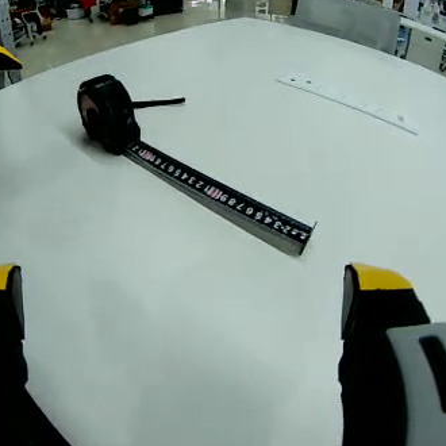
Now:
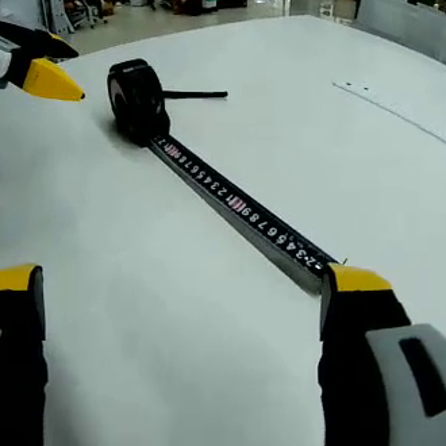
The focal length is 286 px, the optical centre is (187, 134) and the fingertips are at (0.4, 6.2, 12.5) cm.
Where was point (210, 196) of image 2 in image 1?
[189, 189]
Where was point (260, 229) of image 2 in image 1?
[238, 210]
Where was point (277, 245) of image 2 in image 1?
[256, 220]
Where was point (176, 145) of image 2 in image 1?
[149, 149]
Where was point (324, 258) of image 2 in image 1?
[297, 225]
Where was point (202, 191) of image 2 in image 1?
[181, 186]
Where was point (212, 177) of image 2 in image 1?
[188, 173]
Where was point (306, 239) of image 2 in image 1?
[279, 212]
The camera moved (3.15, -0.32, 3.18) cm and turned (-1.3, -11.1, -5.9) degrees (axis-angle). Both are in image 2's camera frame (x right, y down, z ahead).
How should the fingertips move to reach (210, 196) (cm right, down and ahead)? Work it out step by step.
In image 1: (189, 189)
Lens distortion: small
With the camera's turn undone = (189, 189) rotated by (1.3, 11.1, 5.9) degrees = (239, 186)
Parallax in x = 239 - 210 = 29 px
Pixels from centre = 239 - 187 = 52 px
Depth = (focal length * move right - pixels from centre * move ahead) / parallax = (286 * 3.15 - 52 * 3.18) / 29 = (900.9 - 165.36) / 29 = 735.54 / 29 = 25.4 cm
Right of the camera = (x - centre x) * depth / focal length = (210 - 187) * 25.4 / 286 = 2.0 cm
Down from the camera = (y - centre y) * depth / focal length = (196 - 134) * 25.4 / 286 = 5.5 cm
Offset = (right, down, depth) - fingertips = (2.0, 5.5, 25.4) - (0.4, 6.2, 12.5) = (1.6, -0.7, 12.9) cm
Is that point where the fingertips would close? no
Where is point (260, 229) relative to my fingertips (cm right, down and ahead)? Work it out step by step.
In image 1: (238, 210)
Lens distortion: too large to triangulate
Depth ≈ 21.3 cm
Right of the camera ≈ 5.8 cm
Down from the camera ≈ 7.5 cm
Offset = (right, down, depth) - fingertips = (5.8, 7.5, 21.3) - (0.4, 6.2, 12.5) = (5.4, 1.3, 8.8) cm
Is that point where the fingertips would close? no
